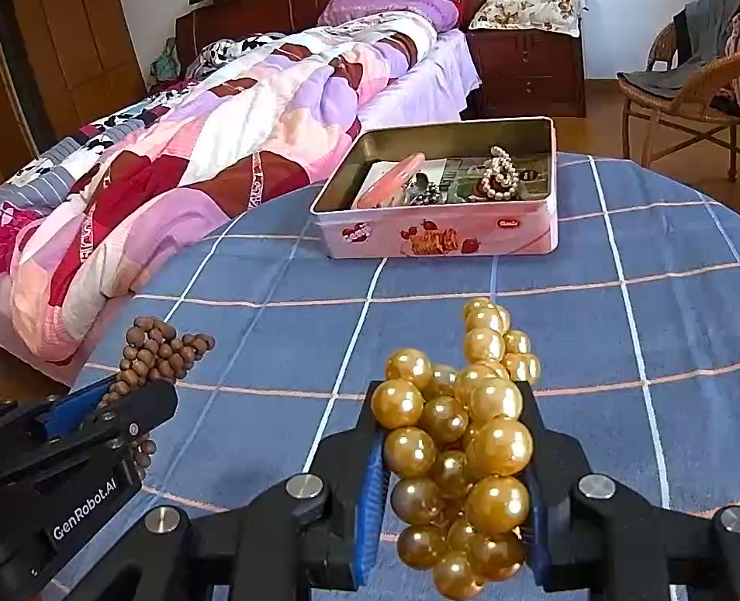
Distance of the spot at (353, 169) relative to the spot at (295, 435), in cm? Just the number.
28.5
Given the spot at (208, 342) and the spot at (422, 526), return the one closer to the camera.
spot at (422, 526)
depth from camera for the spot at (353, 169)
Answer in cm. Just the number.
46.6
